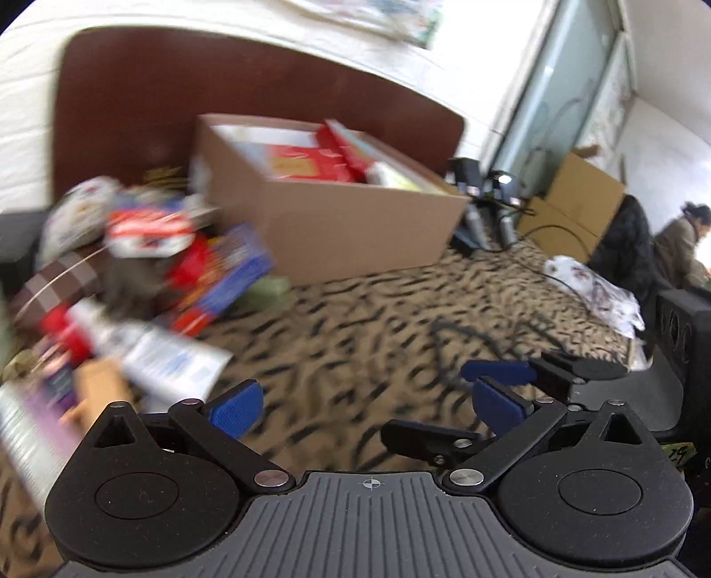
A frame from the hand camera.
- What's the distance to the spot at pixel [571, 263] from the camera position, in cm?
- around 64.6 centimeters
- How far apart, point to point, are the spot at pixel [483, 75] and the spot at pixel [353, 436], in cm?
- around 93.3 centimeters
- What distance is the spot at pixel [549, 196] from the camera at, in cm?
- around 131.2 centimeters
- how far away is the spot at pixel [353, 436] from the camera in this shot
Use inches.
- around 8.7 inches
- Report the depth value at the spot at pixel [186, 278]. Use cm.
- around 23.2 centimeters
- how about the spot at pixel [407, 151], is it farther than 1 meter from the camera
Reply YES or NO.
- NO
